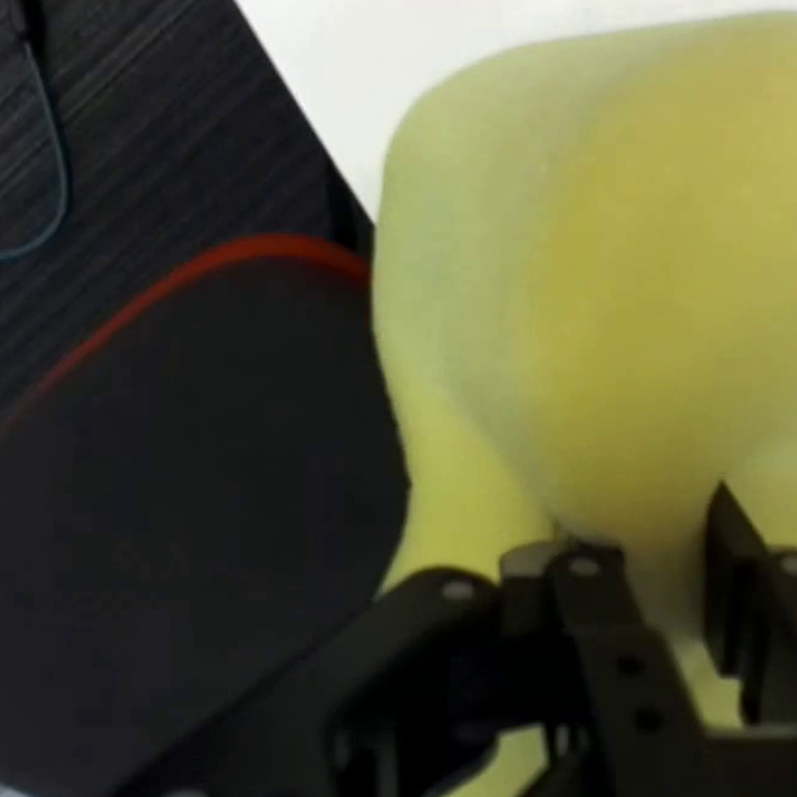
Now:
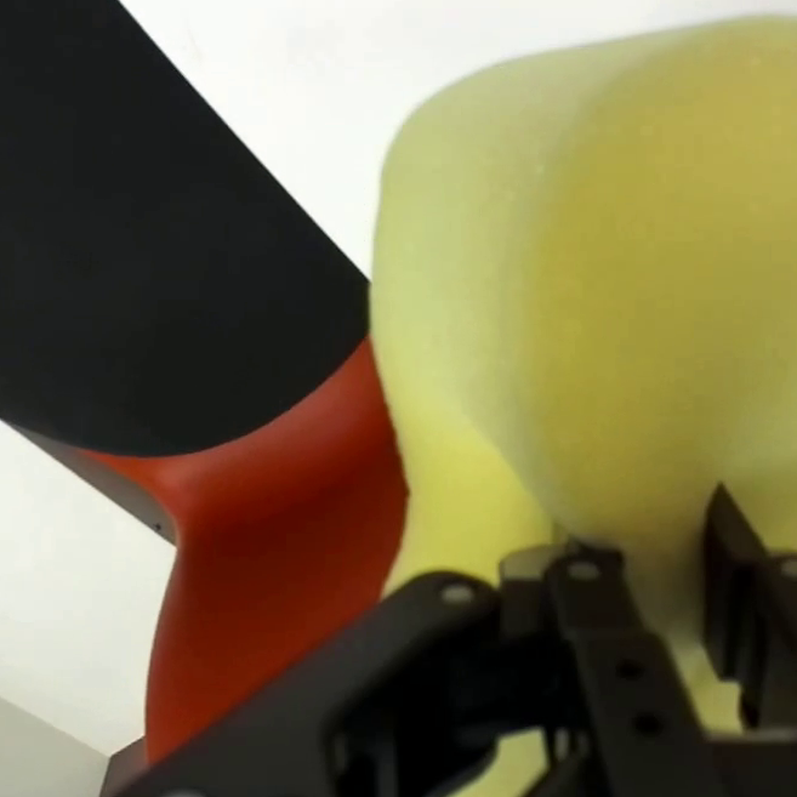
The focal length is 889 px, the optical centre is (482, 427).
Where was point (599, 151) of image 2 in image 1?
moved
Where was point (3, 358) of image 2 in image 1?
[114, 766]
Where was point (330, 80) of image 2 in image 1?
hidden
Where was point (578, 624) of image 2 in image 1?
on the gripper
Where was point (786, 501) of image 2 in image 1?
moved
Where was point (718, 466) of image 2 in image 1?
moved
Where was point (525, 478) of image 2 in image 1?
moved
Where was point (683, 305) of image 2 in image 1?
moved
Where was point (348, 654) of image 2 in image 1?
on the gripper
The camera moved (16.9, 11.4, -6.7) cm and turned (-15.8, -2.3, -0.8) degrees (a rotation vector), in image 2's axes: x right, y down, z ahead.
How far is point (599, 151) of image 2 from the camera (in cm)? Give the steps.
Match in image 1: it moved, so can't triangulate
Depth by eye ≈ 11.9 cm
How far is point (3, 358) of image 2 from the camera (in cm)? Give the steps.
Match in image 1: (114, 766)
Lens distortion: small
With the camera's turn undone = (114, 766) rotated by (15.8, 2.3, 0.8) degrees = (173, 499)
Parallax in x = 173 - 3 = 170 px
Pixels from centre = 173 - 482 = -309 px
Depth = (focal length · move right - pixels from centre · move ahead) / parallax = (889 · 16.9 - (-309) · (-6.7)) / 170 = (15024.1 - 2070.3) / 170 = 12953.8 / 170 = 76.2 cm
